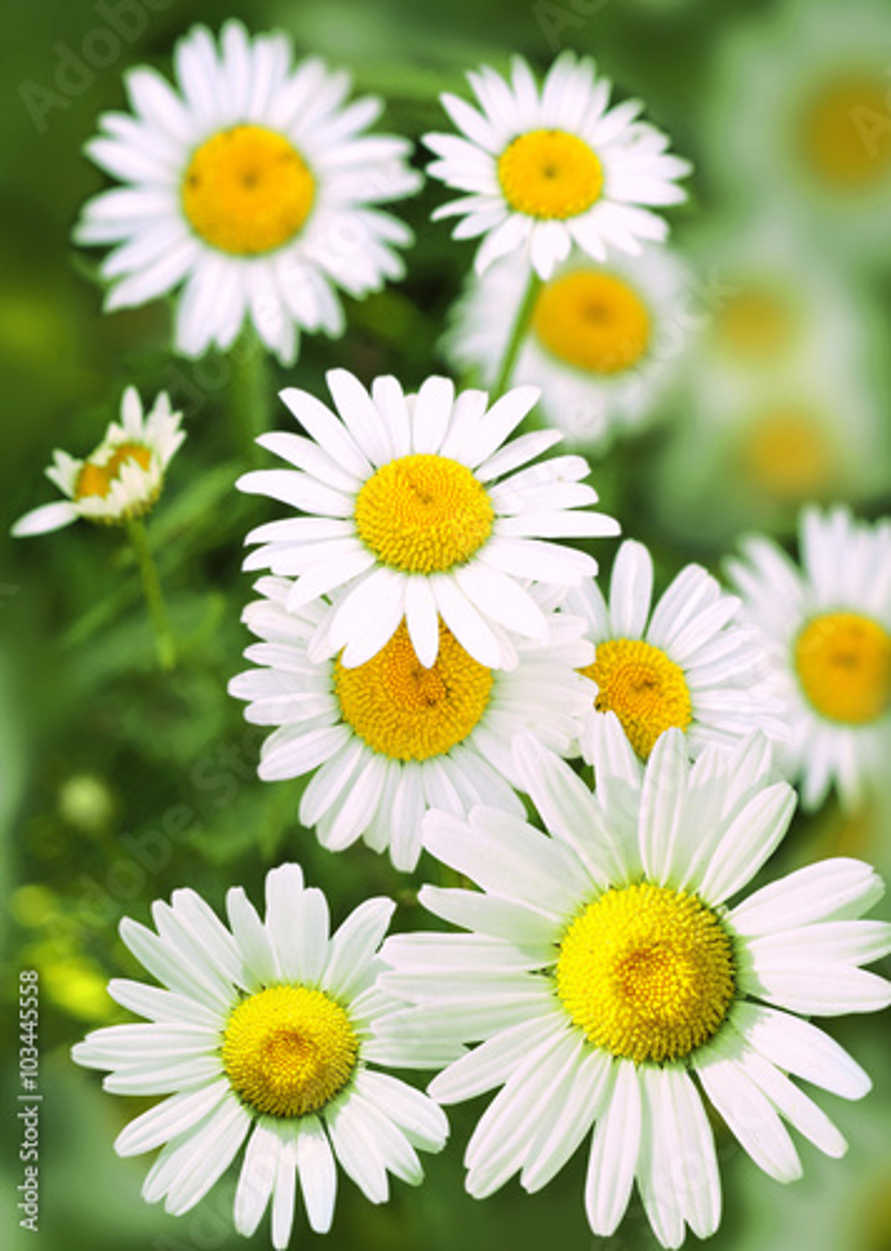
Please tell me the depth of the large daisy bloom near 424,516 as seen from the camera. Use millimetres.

The large daisy bloom near 424,516 sits about 217 mm away.

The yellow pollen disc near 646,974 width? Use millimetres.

16 mm, roughly.

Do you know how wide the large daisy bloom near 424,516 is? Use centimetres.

About 3.8 cm.

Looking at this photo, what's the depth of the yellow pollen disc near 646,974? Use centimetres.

Roughly 20.0 cm.

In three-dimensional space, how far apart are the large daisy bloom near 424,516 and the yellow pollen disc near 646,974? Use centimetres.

It comes to 5.0 cm.

